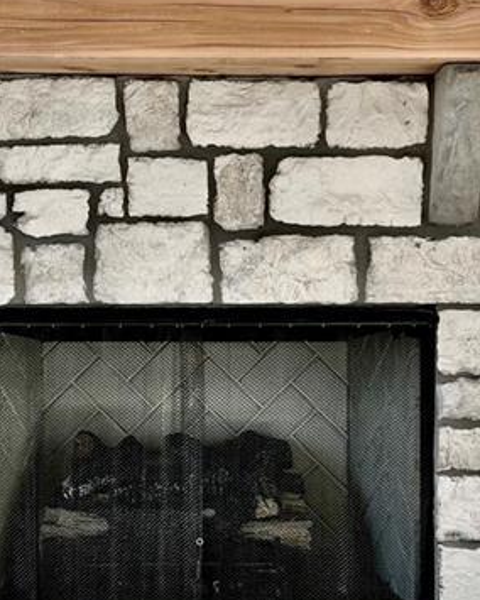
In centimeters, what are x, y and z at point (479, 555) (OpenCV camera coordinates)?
(48, 51, 205)

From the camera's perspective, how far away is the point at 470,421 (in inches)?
80.8

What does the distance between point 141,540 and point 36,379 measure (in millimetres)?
396

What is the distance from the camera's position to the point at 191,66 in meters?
1.94

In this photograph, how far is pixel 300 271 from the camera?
2.03 m

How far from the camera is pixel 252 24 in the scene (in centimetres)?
181

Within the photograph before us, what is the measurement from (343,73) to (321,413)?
0.67 metres

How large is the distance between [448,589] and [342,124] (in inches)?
37.1

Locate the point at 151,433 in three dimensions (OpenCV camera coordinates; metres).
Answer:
(-0.18, 0.27, 2.10)

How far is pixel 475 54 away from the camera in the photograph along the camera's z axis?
185cm

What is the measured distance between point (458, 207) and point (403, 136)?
17cm

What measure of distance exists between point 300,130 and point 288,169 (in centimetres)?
8

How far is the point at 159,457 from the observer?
82.6 inches

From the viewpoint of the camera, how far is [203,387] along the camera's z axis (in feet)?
6.88

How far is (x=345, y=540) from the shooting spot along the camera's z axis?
212cm

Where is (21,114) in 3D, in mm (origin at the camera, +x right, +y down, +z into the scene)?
(-422, -356, 1998)

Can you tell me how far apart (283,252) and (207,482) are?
19.6 inches

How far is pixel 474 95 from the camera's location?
193 centimetres
